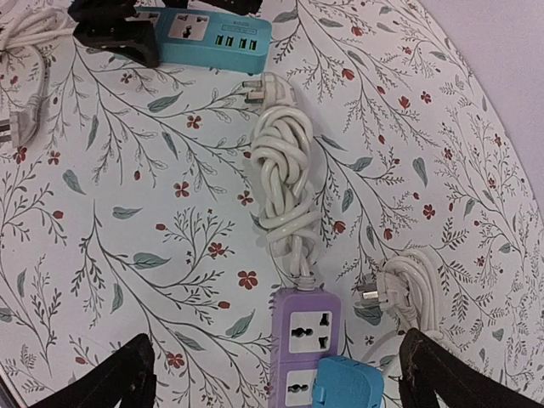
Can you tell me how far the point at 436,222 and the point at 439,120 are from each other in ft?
0.42

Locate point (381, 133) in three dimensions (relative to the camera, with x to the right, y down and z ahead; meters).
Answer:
(0.113, -0.072, 0.282)

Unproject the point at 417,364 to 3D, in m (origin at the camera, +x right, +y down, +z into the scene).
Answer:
(0.048, 0.054, 0.078)

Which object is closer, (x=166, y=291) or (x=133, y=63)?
(x=166, y=291)

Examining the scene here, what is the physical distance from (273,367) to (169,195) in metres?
0.17

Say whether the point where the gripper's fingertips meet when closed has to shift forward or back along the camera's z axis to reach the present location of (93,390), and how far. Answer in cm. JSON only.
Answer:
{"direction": "back", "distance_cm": 3.9}

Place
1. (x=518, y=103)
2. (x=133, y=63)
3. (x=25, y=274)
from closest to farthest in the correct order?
(x=25, y=274) < (x=133, y=63) < (x=518, y=103)

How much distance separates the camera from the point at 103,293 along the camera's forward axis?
20.8cm

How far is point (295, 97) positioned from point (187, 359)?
254 millimetres

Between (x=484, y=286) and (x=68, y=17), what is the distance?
603 millimetres

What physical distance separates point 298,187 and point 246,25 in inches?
6.48

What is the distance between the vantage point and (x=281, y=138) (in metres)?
0.22

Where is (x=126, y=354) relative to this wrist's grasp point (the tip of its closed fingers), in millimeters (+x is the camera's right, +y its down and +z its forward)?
(-48, -5, -18)

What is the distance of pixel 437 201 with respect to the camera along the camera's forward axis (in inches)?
11.21

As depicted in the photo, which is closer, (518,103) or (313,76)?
(313,76)

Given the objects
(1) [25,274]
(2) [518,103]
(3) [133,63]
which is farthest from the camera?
(2) [518,103]

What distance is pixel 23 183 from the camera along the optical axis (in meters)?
0.20

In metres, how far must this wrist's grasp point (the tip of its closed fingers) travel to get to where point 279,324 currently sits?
0.12

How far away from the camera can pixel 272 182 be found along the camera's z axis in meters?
0.21

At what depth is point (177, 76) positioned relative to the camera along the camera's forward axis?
250mm

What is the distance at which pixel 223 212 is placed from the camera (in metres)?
0.24

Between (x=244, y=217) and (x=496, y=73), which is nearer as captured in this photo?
(x=244, y=217)

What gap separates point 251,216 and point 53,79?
0.836 ft

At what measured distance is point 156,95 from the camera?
0.24 meters

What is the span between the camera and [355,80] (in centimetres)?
28.8

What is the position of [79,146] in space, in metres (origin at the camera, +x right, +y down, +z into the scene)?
(-0.178, -0.051, 0.222)

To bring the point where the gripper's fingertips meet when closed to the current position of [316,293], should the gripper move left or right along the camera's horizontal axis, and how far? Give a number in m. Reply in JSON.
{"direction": "right", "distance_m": 0.032}
